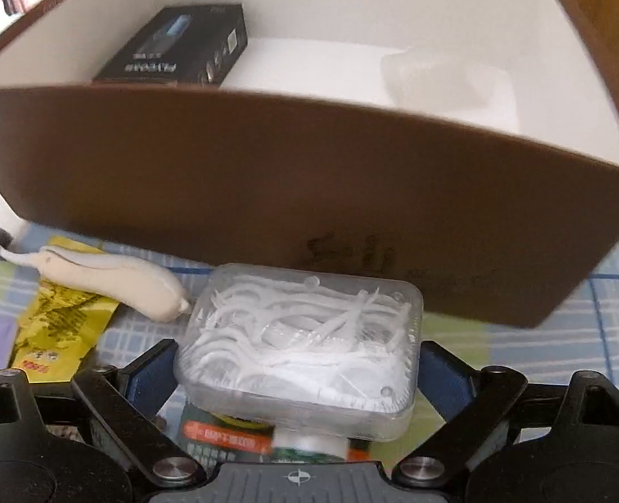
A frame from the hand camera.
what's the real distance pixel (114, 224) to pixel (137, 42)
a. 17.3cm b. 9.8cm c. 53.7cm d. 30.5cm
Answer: a.
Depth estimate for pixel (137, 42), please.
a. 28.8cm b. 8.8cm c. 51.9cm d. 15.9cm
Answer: a.
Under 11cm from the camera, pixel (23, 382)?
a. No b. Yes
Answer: b.
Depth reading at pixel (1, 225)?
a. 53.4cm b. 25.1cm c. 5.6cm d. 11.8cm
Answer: b.
